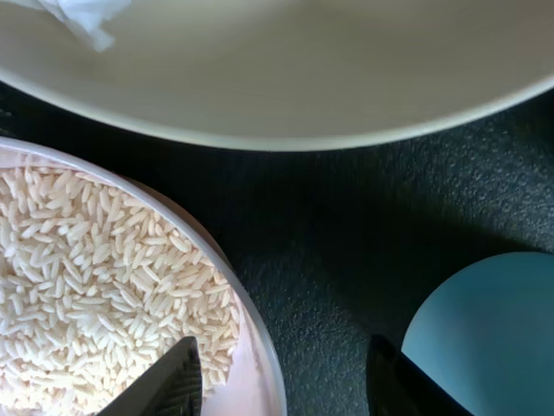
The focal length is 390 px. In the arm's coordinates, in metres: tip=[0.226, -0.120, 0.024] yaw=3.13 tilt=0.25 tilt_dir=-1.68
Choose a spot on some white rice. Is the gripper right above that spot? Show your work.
White rice: pixel (59, 285)
Where the gripper would land: (280, 300)
Gap right in the image: about -0.059 m
Gap up in the image: about 0.013 m
Image right, in the arm's axes = (cos(yaw), sin(yaw)) = (cos(3.13), sin(3.13)) = (-1.000, 0.012)
Image up, in the arm's axes = (-sin(yaw), cos(yaw)) = (-0.012, -1.000)
Move = gap right * image right + gap up * image up = -0.059 * (-1.000, 0.012) + 0.013 * (-0.012, -1.000) = (0.059, -0.014) m
Goal = tip + move = (0.226, -0.120) + (0.059, -0.014) = (0.285, -0.134) m
Length of the move = sqrt(0.059^2 + (-0.014)^2) = 0.061 m
Lined up (within 0.02 m)? 0.061 >= 0.02, so no
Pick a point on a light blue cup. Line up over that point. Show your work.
Light blue cup: pixel (535, 345)
Where the gripper would land: (280, 300)
Gap right in the image: about 0.061 m
Gap up in the image: about 0.003 m
Image right, in the arm's axes = (cos(yaw), sin(yaw)) = (cos(3.13), sin(3.13)) = (-1.000, 0.012)
Image up, in the arm's axes = (-sin(yaw), cos(yaw)) = (-0.012, -1.000)
Move = gap right * image right + gap up * image up = 0.061 * (-1.000, 0.012) + 0.003 * (-0.012, -1.000) = (-0.061, -0.002) m
Goal = tip + move = (0.226, -0.120) + (-0.061, -0.002) = (0.165, -0.122) m
Length of the move = sqrt((-0.061)^2 + (-0.002)^2) = 0.061 m
Lined up to begin with (within 0.02 m)? 0.061 >= 0.02, so no
